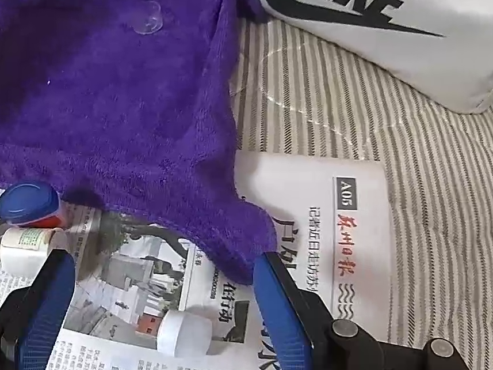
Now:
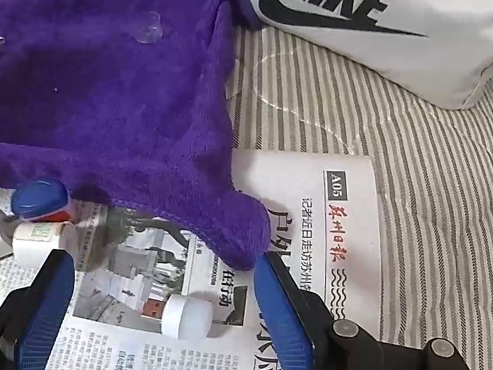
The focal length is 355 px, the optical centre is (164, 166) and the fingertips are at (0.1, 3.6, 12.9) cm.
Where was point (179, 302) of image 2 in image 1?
[176, 318]
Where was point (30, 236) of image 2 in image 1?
[18, 243]
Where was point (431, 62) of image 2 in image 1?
[445, 63]
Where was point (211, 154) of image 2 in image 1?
[215, 158]
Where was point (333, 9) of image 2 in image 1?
[345, 3]
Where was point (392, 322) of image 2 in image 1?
[399, 338]
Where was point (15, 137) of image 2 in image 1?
[6, 135]
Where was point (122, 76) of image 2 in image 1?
[120, 71]
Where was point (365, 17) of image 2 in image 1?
[379, 14]
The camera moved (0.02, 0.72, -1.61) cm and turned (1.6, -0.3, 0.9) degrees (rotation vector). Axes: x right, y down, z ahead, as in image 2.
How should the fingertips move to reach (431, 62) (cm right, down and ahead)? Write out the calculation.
Same point in image 1: (445, 63)
Lens distortion: too large to triangulate
Depth by eye ≈ 20.4 cm
Right of the camera ≈ 20.2 cm
Down from the camera ≈ -7.8 cm
From the fingertips = (right, down, depth) - fingertips = (20.2, -7.8, 20.4) - (0.1, 3.6, 12.9) = (20.1, -11.4, 7.5) cm
Would closing now pinch that exact spot? no
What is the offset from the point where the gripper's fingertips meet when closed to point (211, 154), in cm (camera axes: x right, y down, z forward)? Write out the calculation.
Same point in image 1: (215, 158)
Lens distortion: small
Corrected for the turn = (215, 158) rotated by (-1.6, 0.3, -0.9) degrees = (217, 167)
Shift in y = 167 - 154 = 13 px
Pixels from centre = 167 - 166 = 1 px
Depth = (focal length · move down - pixels from centre · move ahead) / shift = (355 · 0.72 - 1 · (-1.61)) / 13 = (255.6 - (-1.61)) / 13 = 257.21 / 13 = 19.8 cm
Right of the camera = (x - centre x) · depth / focal length = (211 - 164) · 19.8 / 355 = 2.6 cm
Down from the camera = (y - centre y) · depth / focal length = (154 - 166) · 19.8 / 355 = -0.7 cm
From the fingertips = (right, down, depth) - fingertips = (2.6, -0.7, 19.8) - (0.1, 3.6, 12.9) = (2.5, -4.3, 6.9) cm
Would closing now pinch that exact spot? no
